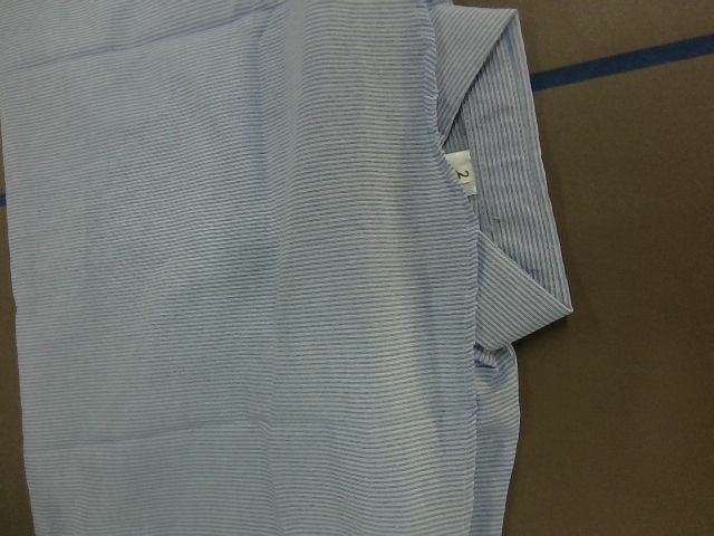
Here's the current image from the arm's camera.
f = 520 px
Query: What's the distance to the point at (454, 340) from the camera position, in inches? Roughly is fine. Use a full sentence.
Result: The range from the camera to the point at (454, 340) is 11 inches.
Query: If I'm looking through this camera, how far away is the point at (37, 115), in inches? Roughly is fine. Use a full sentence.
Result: From the lens, the point at (37, 115) is about 15 inches away.
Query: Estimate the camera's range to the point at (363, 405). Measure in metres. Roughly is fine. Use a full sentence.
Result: The point at (363, 405) has a depth from the camera of 0.28 metres.
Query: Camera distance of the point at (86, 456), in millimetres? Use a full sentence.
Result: The point at (86, 456) appears at a camera distance of 364 millimetres.
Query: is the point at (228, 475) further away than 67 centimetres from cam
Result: Nope.
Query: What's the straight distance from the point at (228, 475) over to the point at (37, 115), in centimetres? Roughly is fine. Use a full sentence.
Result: The real-world distance between the point at (228, 475) and the point at (37, 115) is approximately 30 centimetres.
